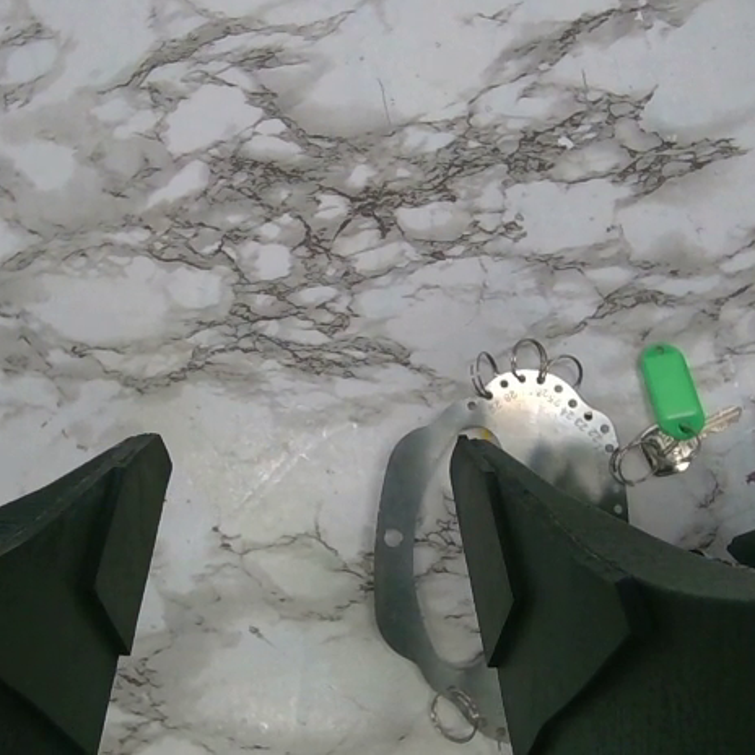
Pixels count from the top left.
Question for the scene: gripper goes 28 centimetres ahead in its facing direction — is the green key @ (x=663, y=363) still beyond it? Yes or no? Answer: No.
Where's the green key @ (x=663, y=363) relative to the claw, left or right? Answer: Right.
